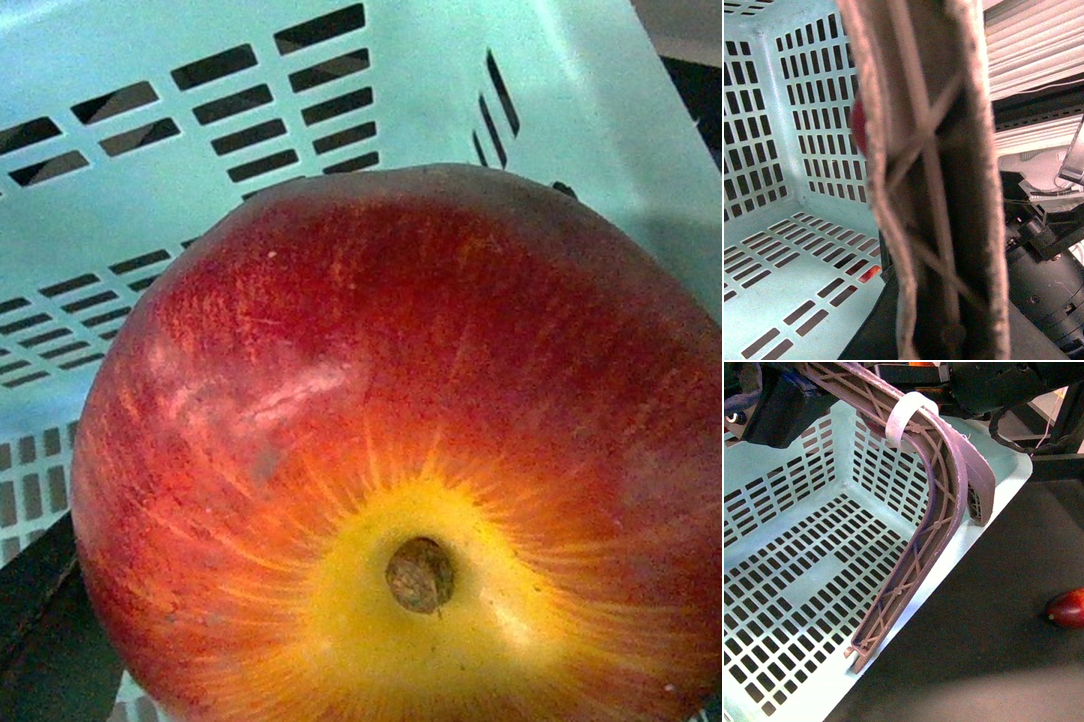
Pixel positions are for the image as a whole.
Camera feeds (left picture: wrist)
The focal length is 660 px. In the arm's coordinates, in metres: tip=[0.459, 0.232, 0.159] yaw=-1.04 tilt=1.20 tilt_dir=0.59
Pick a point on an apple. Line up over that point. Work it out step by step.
Apple: pixel (428, 462)
Going straight down, the gripper lands at: (397, 484)
Error right in the image ≈ 0.005 m
Error up in the image ≈ -0.016 m, after correcting for the viewing angle (in raw pixels, the point is above the landing spot)
Image right, in the arm's axes = (cos(yaw), sin(yaw)) = (cos(-1.04), sin(-1.04)) = (0.506, -0.862)
Image up, in the arm's axes = (-sin(yaw), cos(yaw)) = (0.862, 0.506)
Move = error right * image right + error up * image up = 0.005 * (0.506, -0.862) + (-0.016) * (0.862, 0.506) = (-0.011, -0.012) m
New position = tip + move = (0.459, 0.232) + (-0.011, -0.012) = (0.448, 0.220) m
Distance to move = sqrt((-0.011)^2 + (-0.012)^2) = 0.016 m
Lined up to begin with (within 0.02 m)? 0.016 < 0.02, so yes
